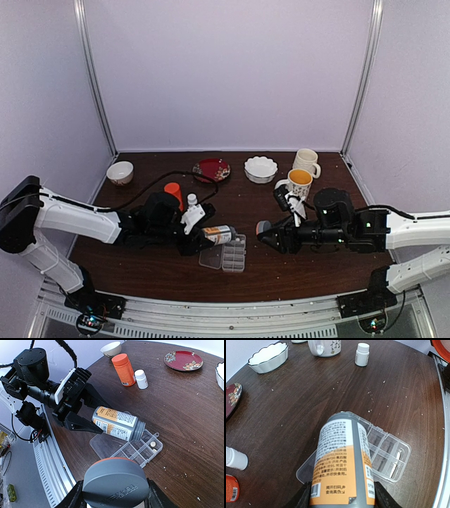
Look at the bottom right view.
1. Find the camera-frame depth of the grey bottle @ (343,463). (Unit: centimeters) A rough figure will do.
8 centimeters or so.
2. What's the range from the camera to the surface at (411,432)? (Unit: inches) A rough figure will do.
8 inches, roughly.
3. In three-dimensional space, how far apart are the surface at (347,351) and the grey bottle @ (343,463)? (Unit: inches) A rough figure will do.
That's roughly 14 inches.
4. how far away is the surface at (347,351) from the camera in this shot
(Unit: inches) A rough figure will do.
Estimated at 13 inches.
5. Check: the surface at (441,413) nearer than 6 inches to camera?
No.
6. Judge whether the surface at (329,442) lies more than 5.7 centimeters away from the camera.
Yes.
